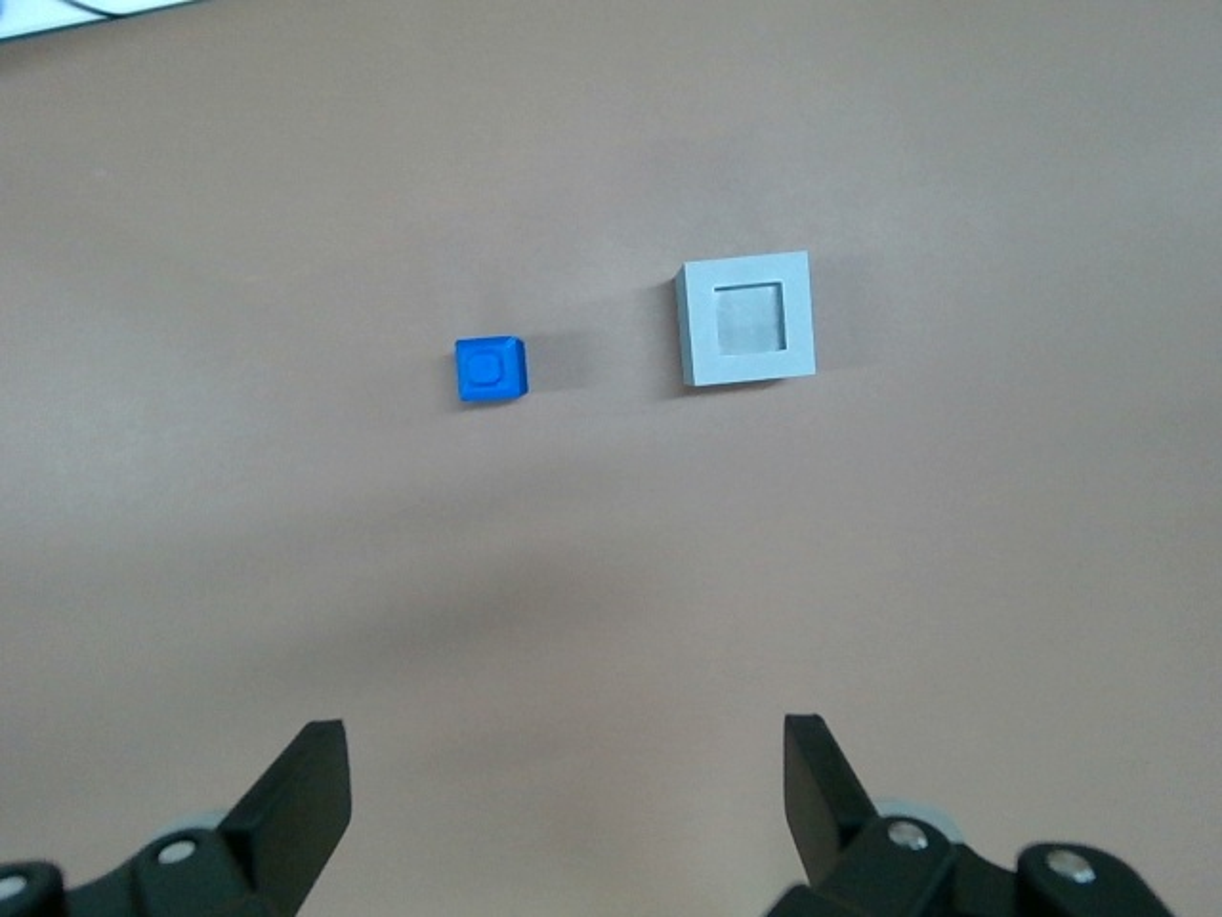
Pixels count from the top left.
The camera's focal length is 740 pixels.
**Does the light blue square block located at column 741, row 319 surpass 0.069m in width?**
Yes

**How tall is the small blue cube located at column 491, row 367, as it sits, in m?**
0.088

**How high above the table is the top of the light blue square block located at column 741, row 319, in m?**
0.078

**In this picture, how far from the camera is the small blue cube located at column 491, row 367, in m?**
0.531

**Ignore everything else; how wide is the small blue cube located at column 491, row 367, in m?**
0.051

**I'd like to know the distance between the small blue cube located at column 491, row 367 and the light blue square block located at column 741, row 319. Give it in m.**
0.186

